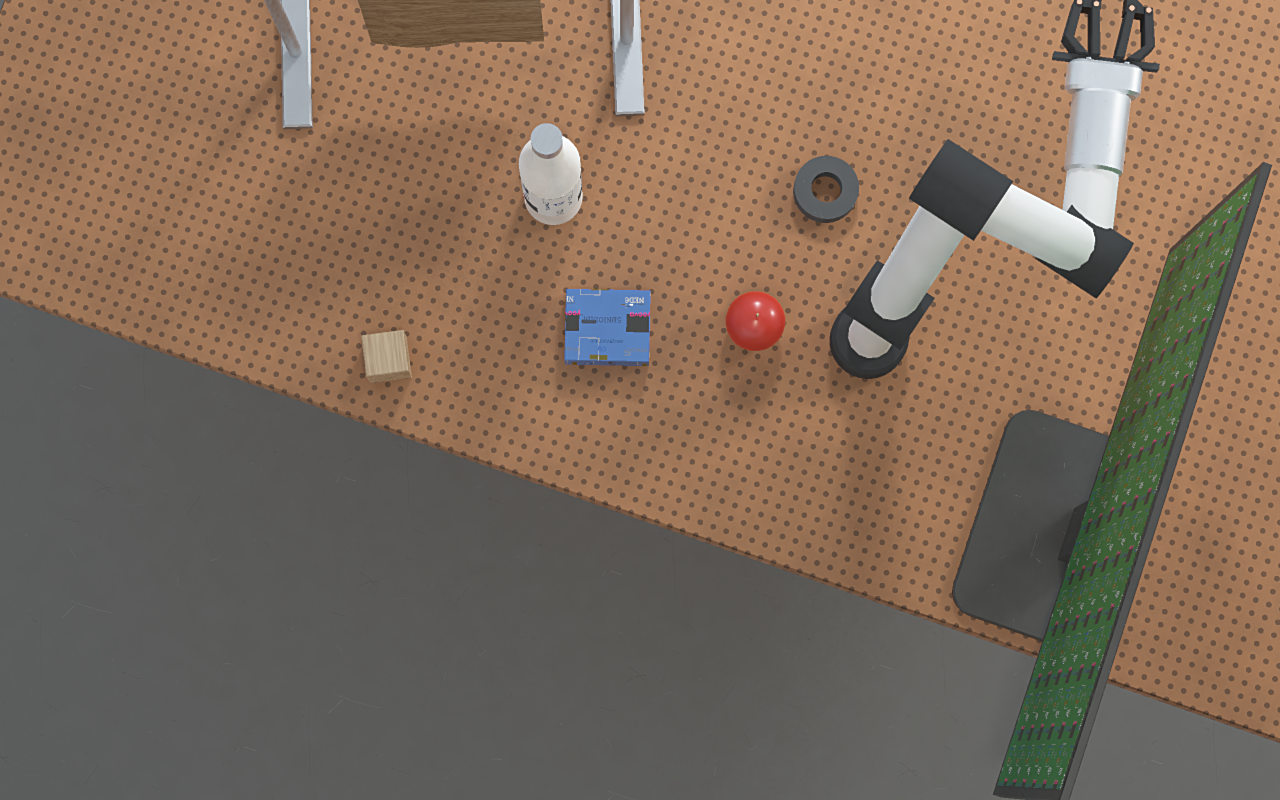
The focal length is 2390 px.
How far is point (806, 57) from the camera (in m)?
2.49
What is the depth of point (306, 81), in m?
2.47
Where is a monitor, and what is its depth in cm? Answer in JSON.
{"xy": [1116, 517], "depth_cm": 208.1}
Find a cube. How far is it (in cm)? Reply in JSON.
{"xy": [386, 356], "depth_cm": 239.5}
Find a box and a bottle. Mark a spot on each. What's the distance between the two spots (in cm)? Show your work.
Box: at (607, 327), depth ≈ 241.7 cm
Bottle: at (551, 176), depth ≈ 229.8 cm
Offset across the image ≈ 15.1 cm
Depth offset = 241.7 − 229.8 = 11.9 cm
Straight-line distance = √(offset across the image² + depth offset²) = √(15.1² + 11.9²) = 19.2 cm
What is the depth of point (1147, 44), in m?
2.13
